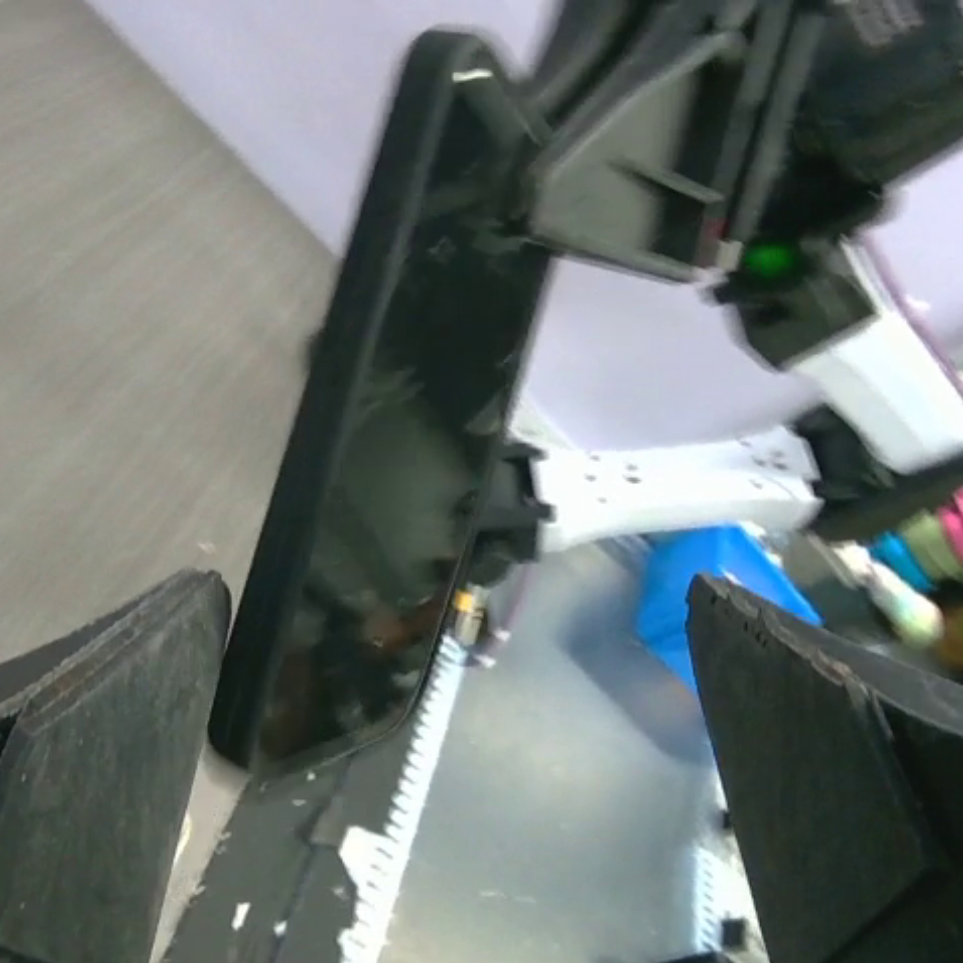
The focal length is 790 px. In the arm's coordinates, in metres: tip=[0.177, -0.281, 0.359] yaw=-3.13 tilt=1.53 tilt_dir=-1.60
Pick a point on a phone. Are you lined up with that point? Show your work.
Phone: at (428, 323)
Where the gripper would land if it went straight down: (375, 627)
Error right in the picture ≈ -0.022 m (as if seen from straight overhead; perspective puts the point's pixel right of the landing spot)
Error up in the picture ≈ 0.042 m
Picture right, in the arm's axes = (cos(yaw), sin(yaw)) = (cos(-3.13), sin(-3.13)) = (-1.000, -0.012)
Picture up, in the arm's axes = (-sin(yaw), cos(yaw)) = (0.012, -1.000)
Move = error right * picture right + error up * picture up = -0.022 * (-1.000, -0.012) + 0.042 * (0.012, -1.000) = (0.023, -0.042) m
Goal = tip + move = (0.177, -0.281) + (0.023, -0.042) = (0.200, -0.323) m
Distance to move = sqrt(0.023^2 + (-0.042)^2) = 0.048 m
Lined up (within 0.02 m)? 0.048 >= 0.02, so no
